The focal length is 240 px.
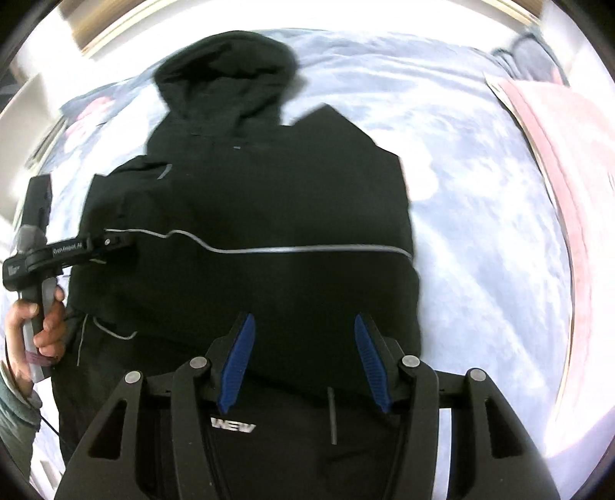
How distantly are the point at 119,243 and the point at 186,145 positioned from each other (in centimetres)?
18.8

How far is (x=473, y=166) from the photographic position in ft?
0.894

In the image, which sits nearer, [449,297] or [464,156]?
[449,297]

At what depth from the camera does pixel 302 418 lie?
16.1cm

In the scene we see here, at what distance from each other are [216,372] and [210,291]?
13.8 cm

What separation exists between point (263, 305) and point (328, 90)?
0.372 metres

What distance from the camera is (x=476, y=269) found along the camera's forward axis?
0.752ft

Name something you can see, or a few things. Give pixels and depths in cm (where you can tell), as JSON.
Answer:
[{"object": "bed", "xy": [480, 161], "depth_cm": 27.5}, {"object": "pink pillow", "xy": [569, 161]}, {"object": "hood", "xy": [227, 74], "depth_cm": 35.0}, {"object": "black hooded jacket", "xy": [268, 199]}]

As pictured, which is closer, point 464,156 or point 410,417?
point 410,417

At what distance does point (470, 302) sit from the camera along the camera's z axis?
0.217 meters

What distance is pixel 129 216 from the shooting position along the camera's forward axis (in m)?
0.228

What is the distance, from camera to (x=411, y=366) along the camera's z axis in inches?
2.69

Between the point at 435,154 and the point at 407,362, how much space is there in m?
0.320

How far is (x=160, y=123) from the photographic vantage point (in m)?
0.331

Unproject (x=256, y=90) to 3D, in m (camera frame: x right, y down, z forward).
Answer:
(-0.084, -0.281, 0.325)

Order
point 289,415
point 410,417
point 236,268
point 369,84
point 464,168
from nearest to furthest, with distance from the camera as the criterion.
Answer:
point 410,417, point 289,415, point 236,268, point 464,168, point 369,84

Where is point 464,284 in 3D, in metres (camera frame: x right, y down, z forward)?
(0.180, 0.033, 0.225)

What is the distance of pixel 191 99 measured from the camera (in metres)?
0.331
